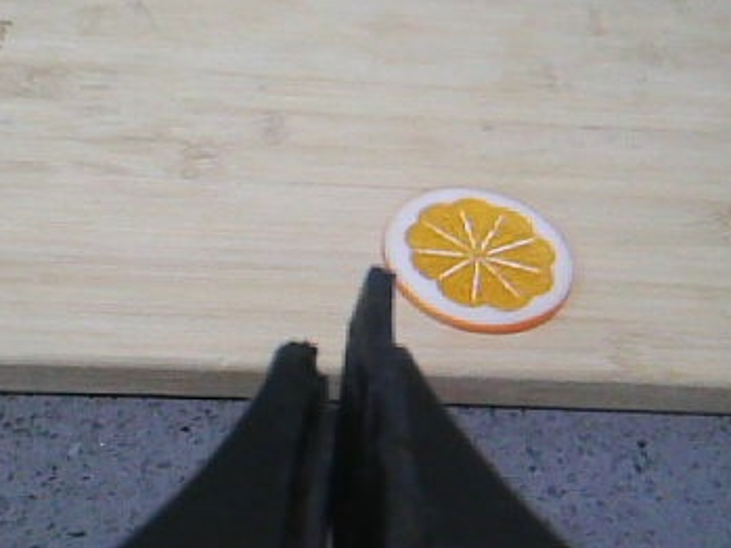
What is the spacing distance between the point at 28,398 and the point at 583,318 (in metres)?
0.161

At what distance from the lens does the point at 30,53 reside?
1.210ft

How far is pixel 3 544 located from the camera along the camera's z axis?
0.860ft

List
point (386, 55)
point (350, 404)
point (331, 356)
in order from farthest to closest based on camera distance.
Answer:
1. point (386, 55)
2. point (331, 356)
3. point (350, 404)

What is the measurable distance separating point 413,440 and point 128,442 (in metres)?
0.208

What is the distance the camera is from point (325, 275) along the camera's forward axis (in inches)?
12.24

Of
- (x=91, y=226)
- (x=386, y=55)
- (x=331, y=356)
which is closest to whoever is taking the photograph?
(x=331, y=356)

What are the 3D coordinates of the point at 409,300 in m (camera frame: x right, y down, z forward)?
(0.013, 0.008, 0.305)

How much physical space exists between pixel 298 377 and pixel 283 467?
21 mm

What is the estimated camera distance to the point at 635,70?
39.7 centimetres

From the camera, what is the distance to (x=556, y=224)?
33.5cm

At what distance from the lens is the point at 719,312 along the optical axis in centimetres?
31.6

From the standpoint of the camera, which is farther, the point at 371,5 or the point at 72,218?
the point at 371,5

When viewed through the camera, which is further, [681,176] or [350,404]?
[681,176]

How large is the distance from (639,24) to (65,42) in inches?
9.04

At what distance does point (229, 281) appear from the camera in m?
0.305

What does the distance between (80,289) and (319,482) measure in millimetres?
212

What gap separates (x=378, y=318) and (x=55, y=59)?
284mm

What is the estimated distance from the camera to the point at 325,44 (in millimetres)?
390

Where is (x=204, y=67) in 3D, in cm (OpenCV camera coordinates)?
(-5.9, -7.6, 37.3)

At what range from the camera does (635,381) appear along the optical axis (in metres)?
0.297

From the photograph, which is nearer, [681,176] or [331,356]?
[331,356]

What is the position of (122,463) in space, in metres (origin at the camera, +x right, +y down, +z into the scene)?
(-0.065, 0.050, 0.280)
